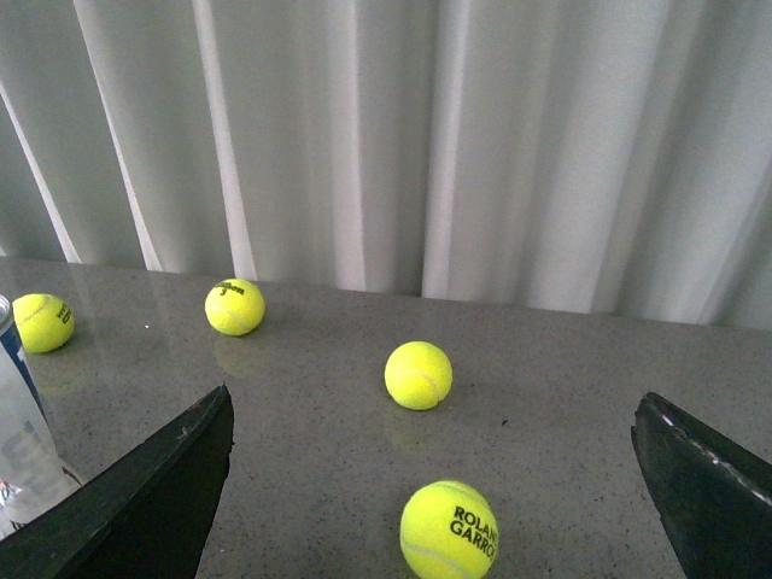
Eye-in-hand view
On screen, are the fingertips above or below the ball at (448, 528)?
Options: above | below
above
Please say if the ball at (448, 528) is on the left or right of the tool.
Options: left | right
right
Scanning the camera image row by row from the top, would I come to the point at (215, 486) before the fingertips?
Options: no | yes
no
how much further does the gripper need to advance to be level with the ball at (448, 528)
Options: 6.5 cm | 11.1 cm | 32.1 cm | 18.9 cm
11.1 cm
